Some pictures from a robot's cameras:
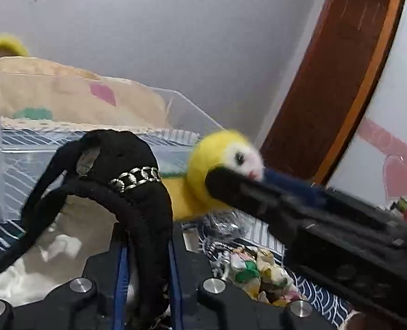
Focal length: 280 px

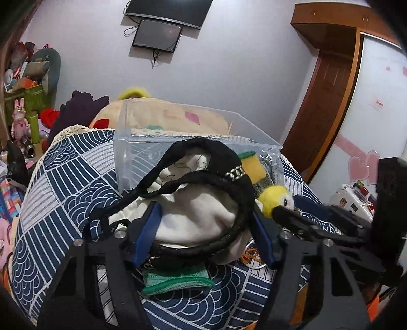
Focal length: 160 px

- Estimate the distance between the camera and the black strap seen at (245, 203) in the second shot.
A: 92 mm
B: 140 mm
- A
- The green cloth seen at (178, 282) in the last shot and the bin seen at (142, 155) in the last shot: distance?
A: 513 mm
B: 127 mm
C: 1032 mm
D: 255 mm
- B
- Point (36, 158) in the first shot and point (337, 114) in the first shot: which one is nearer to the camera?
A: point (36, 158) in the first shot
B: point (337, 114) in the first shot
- A
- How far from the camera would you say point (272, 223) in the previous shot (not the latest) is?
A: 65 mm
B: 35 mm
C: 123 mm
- C
